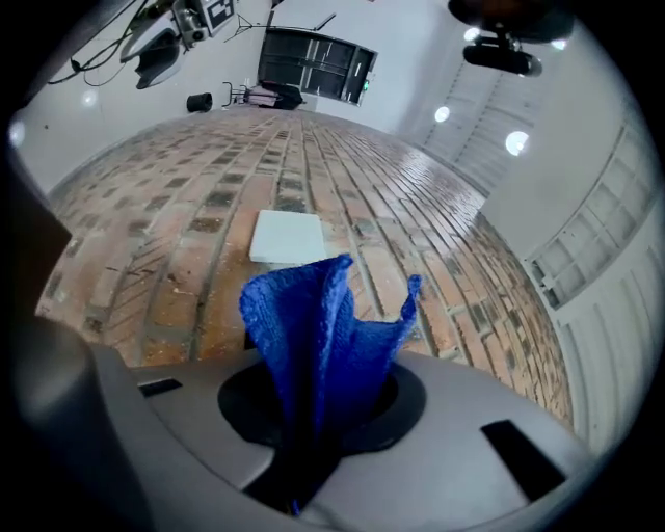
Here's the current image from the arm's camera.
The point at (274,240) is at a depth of 18.6cm.
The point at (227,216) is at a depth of 20.0cm.
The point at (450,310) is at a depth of 20.4cm.
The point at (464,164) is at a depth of 280.4cm.
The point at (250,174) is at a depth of 29.1cm.
